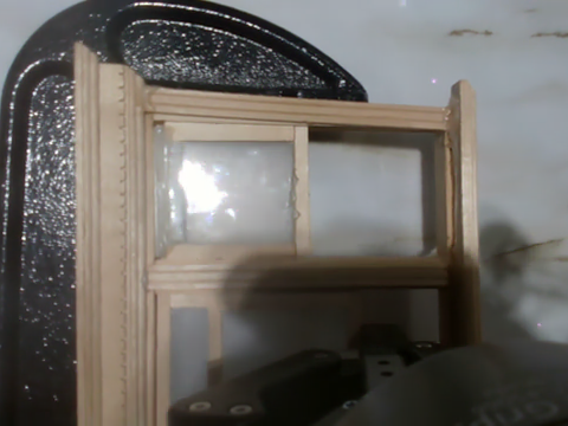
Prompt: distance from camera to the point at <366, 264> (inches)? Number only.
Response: 8.1

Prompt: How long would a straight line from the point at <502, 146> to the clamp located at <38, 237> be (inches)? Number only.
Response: 8.2

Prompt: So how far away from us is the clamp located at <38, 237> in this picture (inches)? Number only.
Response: 7.9

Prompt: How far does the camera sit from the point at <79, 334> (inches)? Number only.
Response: 7.1

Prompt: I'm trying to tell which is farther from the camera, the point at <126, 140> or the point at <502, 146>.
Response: point at <502, 146>

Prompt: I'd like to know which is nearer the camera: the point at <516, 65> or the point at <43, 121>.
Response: point at <43, 121>

